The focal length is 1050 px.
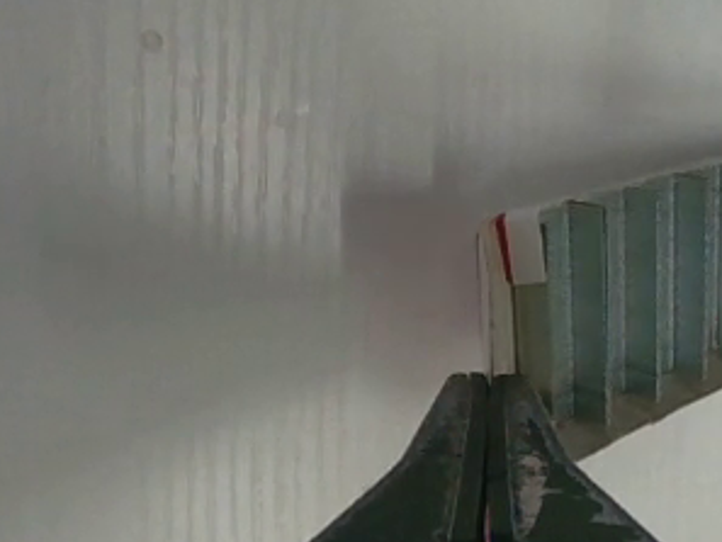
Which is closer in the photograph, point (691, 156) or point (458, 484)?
point (458, 484)

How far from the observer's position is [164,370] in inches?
5.92

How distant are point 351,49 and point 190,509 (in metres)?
0.070

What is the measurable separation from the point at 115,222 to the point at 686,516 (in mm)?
125

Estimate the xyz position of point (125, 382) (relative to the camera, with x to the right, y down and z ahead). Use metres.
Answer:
(-0.031, 0.015, 0.149)

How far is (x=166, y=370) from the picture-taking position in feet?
0.494

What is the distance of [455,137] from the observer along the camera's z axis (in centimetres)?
16.0

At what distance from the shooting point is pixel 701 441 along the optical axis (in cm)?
19.8

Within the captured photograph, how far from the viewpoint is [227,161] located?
0.482 ft

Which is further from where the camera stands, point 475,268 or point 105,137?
point 475,268

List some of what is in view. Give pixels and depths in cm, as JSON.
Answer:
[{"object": "card tray", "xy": [501, 300], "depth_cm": 15.3}]

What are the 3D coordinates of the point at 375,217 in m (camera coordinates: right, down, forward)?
(0.003, -0.008, 0.158)

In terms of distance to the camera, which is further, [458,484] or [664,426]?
[664,426]

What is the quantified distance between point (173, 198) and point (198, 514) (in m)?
0.047

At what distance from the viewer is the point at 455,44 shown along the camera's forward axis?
0.514 feet

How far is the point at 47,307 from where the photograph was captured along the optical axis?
0.466 ft

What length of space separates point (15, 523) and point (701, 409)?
0.122 meters

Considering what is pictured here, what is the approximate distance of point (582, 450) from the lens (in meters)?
0.161
